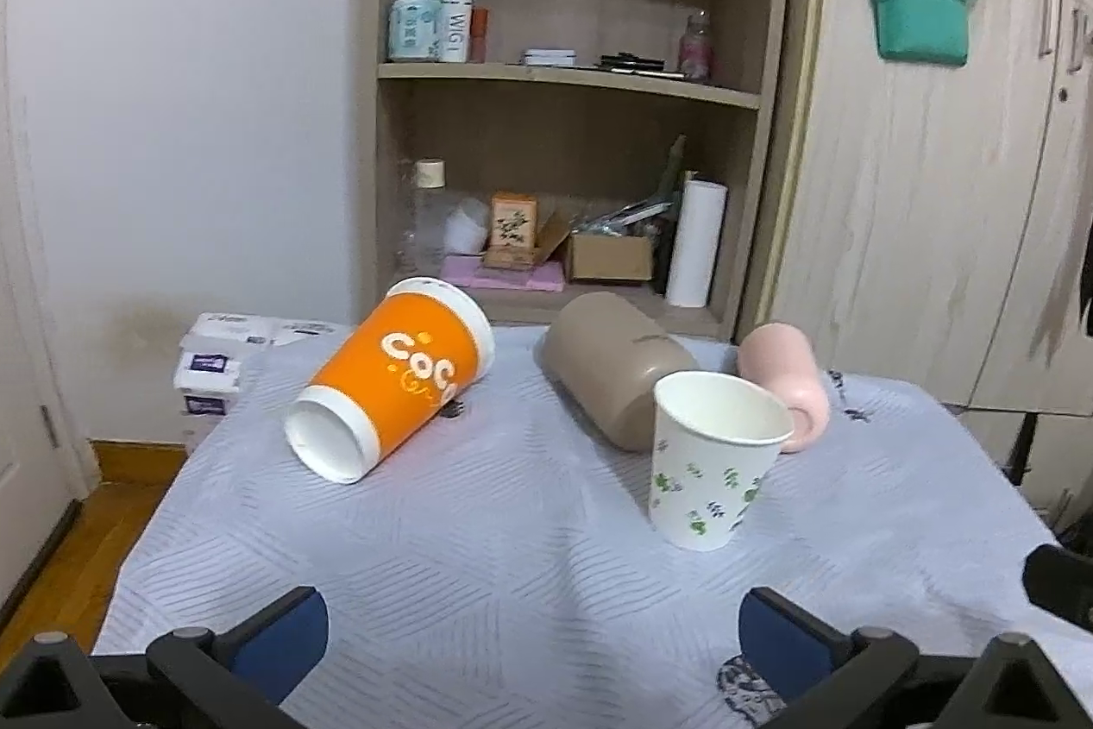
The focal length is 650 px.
Of the pink cup at (775, 355) and the paper cup at (707, 476), which has the smaller depth?
Answer:
The paper cup
I need the width of the paper cup at (707, 476). Round it. Write numbers in words.
Answer:
Six centimetres
how wide is the orange cup at (424, 344), more than 4.2 centimetres?
Answer:
Yes
